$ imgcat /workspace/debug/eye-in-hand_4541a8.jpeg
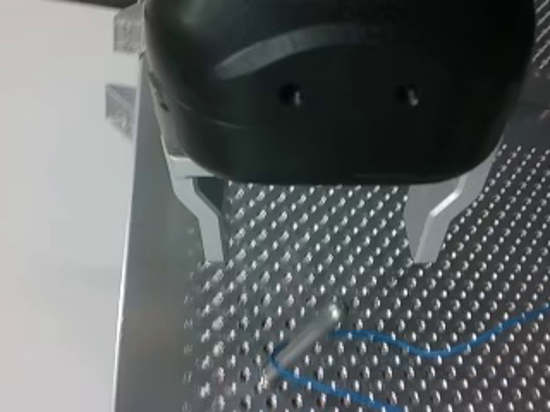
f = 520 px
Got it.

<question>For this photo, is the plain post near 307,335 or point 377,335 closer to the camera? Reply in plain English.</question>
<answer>The plain post near 307,335 sits closer.</answer>
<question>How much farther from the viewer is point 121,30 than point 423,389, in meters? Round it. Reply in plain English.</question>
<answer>Just about 0.14 m.</answer>
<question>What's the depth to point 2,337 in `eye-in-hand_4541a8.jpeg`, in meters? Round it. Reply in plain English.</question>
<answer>I'd estimate 0.37 m.</answer>
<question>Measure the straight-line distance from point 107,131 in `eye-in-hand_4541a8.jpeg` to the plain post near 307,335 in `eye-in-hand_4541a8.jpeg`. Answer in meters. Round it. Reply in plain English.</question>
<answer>roughly 0.29 m</answer>
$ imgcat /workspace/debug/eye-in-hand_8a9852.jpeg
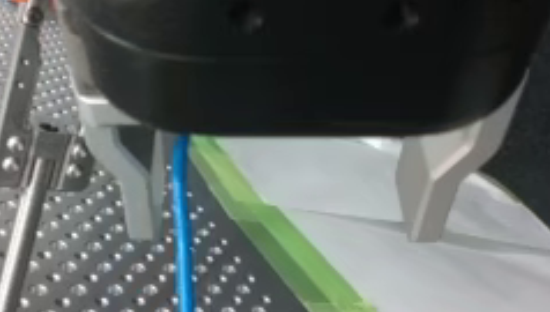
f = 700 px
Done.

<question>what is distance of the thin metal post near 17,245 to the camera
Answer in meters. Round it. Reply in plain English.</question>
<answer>Roughly 0.22 m.</answer>
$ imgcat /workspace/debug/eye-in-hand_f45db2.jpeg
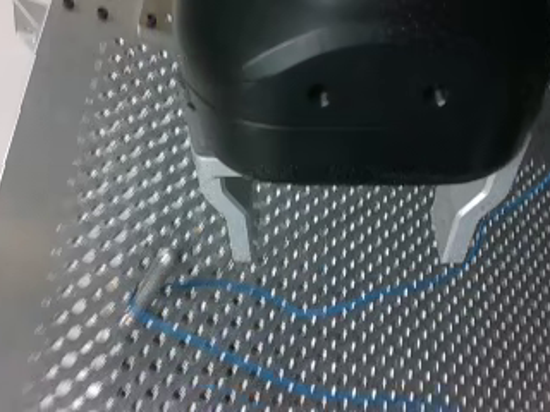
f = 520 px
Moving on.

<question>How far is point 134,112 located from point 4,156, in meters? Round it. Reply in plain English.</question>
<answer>roughly 0.11 m</answer>
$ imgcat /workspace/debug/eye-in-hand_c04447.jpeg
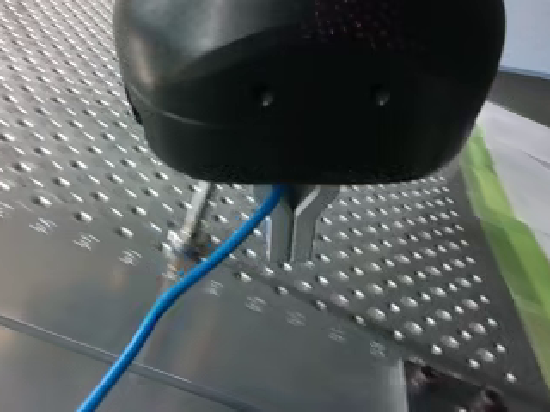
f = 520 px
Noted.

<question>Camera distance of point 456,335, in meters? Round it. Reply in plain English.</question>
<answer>Estimated at 0.27 m.</answer>
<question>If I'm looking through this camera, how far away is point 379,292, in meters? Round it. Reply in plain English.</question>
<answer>The camera is 0.28 m from point 379,292.</answer>
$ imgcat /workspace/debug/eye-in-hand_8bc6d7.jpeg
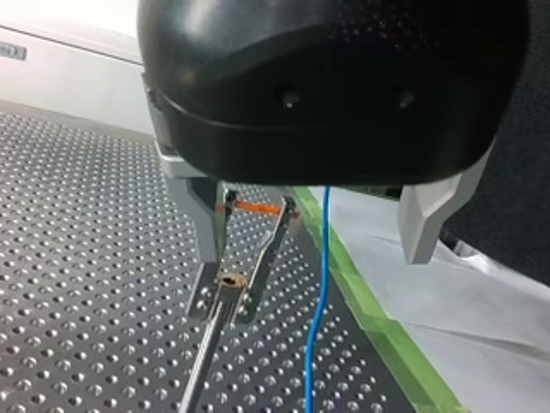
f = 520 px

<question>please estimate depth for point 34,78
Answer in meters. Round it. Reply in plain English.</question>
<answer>I'd estimate 1.19 m.</answer>
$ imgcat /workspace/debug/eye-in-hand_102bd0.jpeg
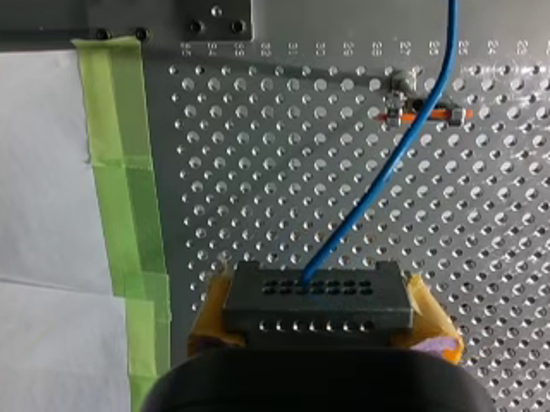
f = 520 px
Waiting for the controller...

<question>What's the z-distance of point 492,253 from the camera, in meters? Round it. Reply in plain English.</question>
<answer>Close to 0.40 m.</answer>
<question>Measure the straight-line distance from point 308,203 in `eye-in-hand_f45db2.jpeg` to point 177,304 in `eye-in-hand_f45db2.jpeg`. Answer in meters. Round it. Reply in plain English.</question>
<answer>Best guess: 0.16 m.</answer>
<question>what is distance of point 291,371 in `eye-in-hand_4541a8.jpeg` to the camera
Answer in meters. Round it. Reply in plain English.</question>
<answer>The depth is 0.40 m.</answer>
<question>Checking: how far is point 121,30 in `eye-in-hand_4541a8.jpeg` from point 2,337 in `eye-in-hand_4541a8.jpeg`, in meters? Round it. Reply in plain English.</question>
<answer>Roughly 0.34 m in a straight line.</answer>
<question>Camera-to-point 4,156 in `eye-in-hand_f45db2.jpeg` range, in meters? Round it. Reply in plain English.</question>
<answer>Its depth is about 0.42 m.</answer>
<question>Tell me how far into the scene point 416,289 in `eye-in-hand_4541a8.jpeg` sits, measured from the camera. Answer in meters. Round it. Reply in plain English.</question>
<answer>Approximately 0.47 m.</answer>
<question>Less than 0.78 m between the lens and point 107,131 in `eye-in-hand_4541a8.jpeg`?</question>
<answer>yes</answer>
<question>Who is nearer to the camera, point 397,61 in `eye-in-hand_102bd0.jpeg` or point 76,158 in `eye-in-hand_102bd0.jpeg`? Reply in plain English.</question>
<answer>It's point 397,61 in `eye-in-hand_102bd0.jpeg`.</answer>
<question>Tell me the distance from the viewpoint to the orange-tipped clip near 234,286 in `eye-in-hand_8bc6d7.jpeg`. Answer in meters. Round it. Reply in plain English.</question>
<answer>Looks like 0.23 m.</answer>
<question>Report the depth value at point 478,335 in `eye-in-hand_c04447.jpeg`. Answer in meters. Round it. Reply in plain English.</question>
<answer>0.28 m or so.</answer>
